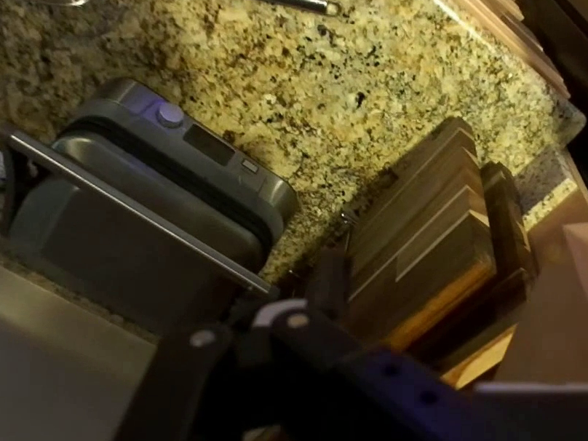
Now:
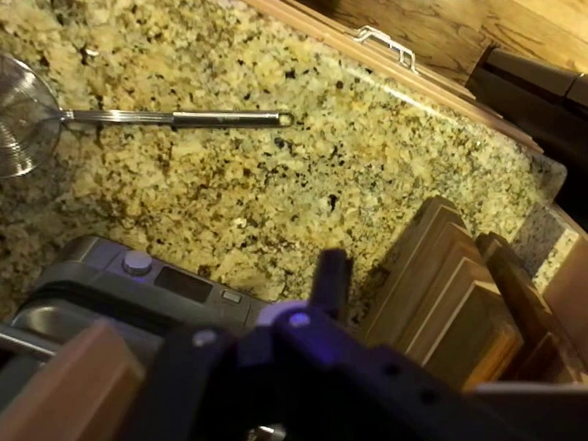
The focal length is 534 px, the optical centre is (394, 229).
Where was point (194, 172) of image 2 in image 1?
[236, 40]
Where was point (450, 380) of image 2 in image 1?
[427, 287]
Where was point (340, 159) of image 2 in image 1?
[375, 60]
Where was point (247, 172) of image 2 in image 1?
[285, 52]
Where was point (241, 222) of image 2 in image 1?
[271, 98]
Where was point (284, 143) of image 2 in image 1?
[326, 32]
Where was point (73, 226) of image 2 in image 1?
[114, 65]
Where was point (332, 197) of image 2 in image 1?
[361, 95]
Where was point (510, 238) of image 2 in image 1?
[515, 172]
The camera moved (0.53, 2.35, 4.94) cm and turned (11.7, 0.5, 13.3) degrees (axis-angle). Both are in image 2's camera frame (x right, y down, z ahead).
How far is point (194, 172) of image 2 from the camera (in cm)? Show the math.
Same point in image 1: (236, 40)
Lens distortion: small
Corrected for the turn = (236, 40) rotated by (-11.7, -0.5, -13.3) degrees = (212, 194)
Parallax in y = 194 - 172 = 22 px
Pixels from centre = 194 - 229 = -35 px
Depth = (focal length * move down - pixels from centre * move ahead) / parallax = (534 * 2.35 - (-35) * 4.94) / 22 = (1254.9 - (-172.9)) / 22 = 1427.8 / 22 = 64.9 cm
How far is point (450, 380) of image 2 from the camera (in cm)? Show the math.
Same point in image 1: (427, 287)
Lens distortion: small
Corrected for the turn = (427, 287) rotated by (-11.7, -0.5, -13.3) degrees = (450, 391)
Parallax in y = 391 - 380 = 11 px
Pixels from centre = 391 - 229 = 162 px
Depth = (focal length * move down - pixels from centre * move ahead) / parallax = (534 * 2.35 - 162 * 4.94) / 11 = (1254.9 - 800.28) / 11 = 454.62 / 11 = 41.3 cm
